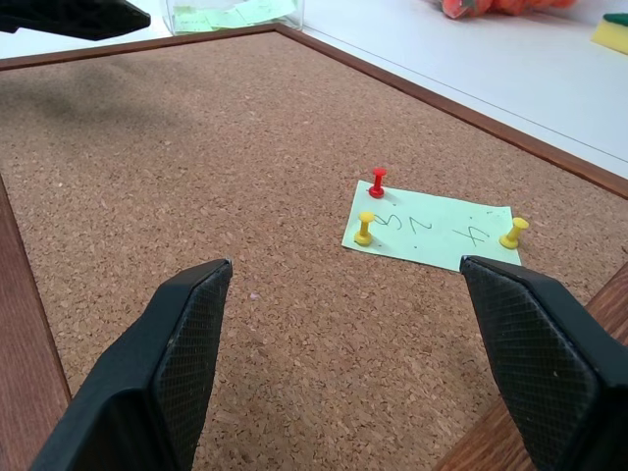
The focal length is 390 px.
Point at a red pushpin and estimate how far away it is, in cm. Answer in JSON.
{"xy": [376, 190], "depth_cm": 18.7}
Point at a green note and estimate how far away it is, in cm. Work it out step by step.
Position in the image: (422, 228)
Endpoints: (350, 215), (498, 242)
Size in the image = √((498 - 350)² + (242 - 215)²) = 150 px
True size ≈ 6.6 cm
Distance from the camera = focal length × true size / size in the image = 390 × 6.6 / 150 = 17.2 cm
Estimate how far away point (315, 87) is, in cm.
28.5
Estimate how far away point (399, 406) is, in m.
0.11
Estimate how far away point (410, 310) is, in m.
0.14
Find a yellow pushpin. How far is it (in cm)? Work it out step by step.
Position in the image: (508, 239)
Endpoints: (505, 247), (523, 219)
Size in the image = √((523 - 505)² + (247 - 219)²) = 33 px
True size ≈ 1.4 cm
Distance from the camera = focal length × true size / size in the image = 390 × 1.4 / 33 = 16.5 cm
